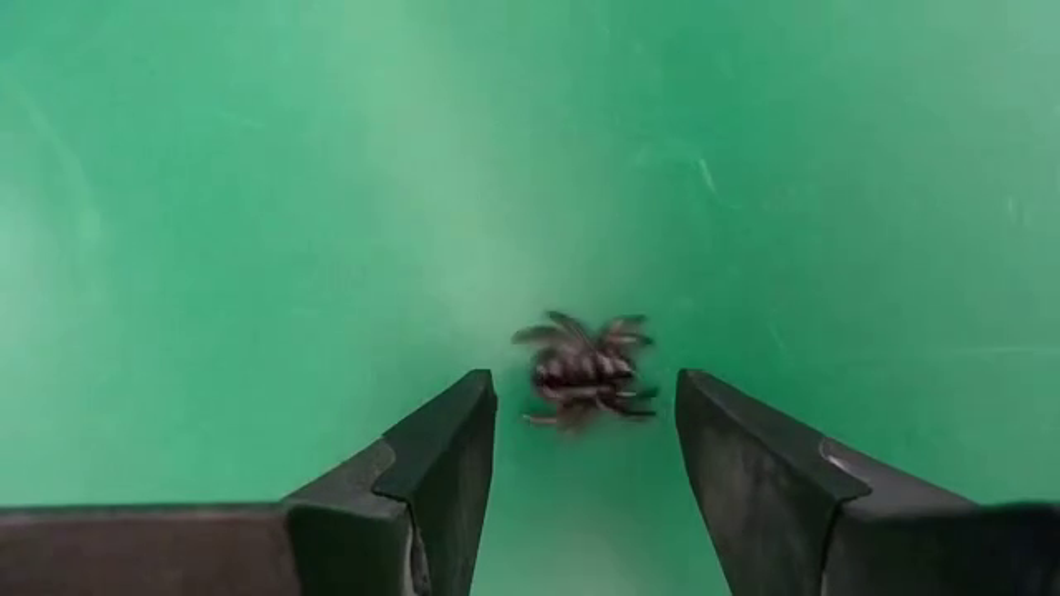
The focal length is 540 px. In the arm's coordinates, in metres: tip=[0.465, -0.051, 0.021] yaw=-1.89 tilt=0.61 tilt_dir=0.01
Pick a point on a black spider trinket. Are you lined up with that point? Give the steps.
Black spider trinket: at (583, 368)
Where the gripper would land if it went straight down: (588, 396)
Error right in the image ~ -0.001 m
Error up in the image ~ 0.006 m
Image right, in the arm's axes = (cos(yaw), sin(yaw)) = (cos(-1.89), sin(-1.89)) = (-0.314, -0.949)
Image up, in the arm's axes = (-sin(yaw), cos(yaw)) = (0.949, -0.314)
Move = error right * image right + error up * image up = -0.001 * (-0.314, -0.949) + 0.006 * (0.949, -0.314) = (0.006, -0.001) m
New position = tip + move = (0.465, -0.051) + (0.006, -0.001) = (0.471, -0.052) m
Distance to move = sqrt(0.006**2 + (-0.001)**2) = 0.006 m
Lined up (within 0.02 m)? 0.006 < 0.02, so yes
